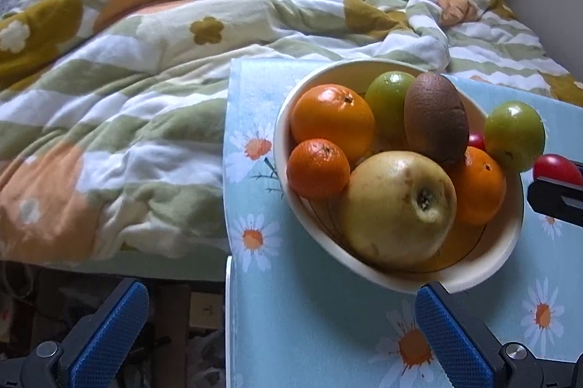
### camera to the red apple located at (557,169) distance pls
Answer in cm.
11.8cm

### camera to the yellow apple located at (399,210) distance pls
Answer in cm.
15.4cm

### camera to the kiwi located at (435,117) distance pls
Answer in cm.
17.4cm

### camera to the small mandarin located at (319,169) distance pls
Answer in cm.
17.3cm

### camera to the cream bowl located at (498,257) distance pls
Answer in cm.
17.5cm

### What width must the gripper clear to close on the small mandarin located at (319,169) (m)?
0.036m

